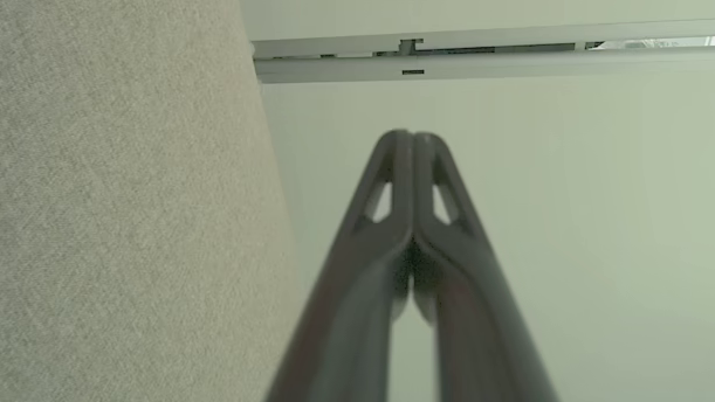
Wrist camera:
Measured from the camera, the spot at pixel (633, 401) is 51 inches away.
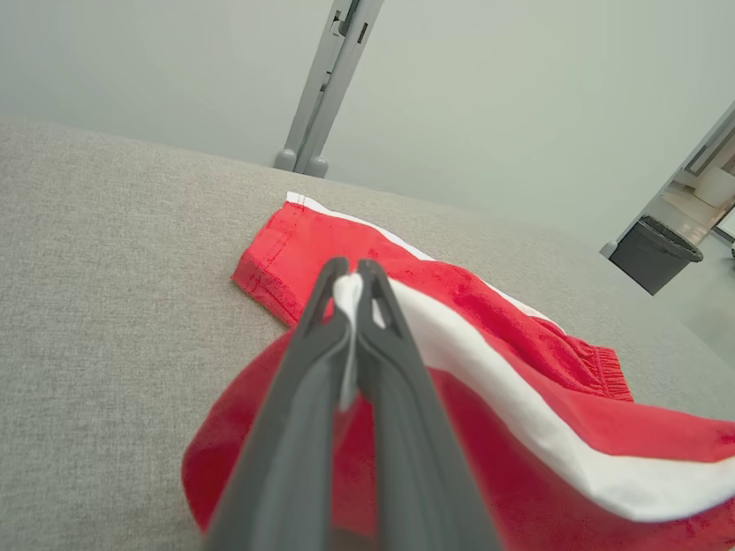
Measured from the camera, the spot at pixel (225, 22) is 25 inches away.
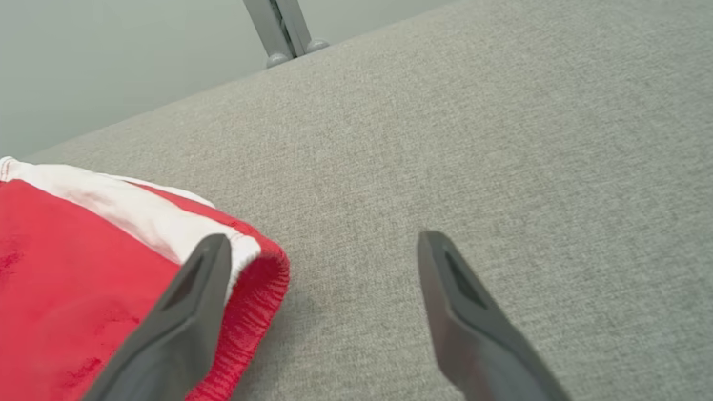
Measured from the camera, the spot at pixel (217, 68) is 30 inches away.
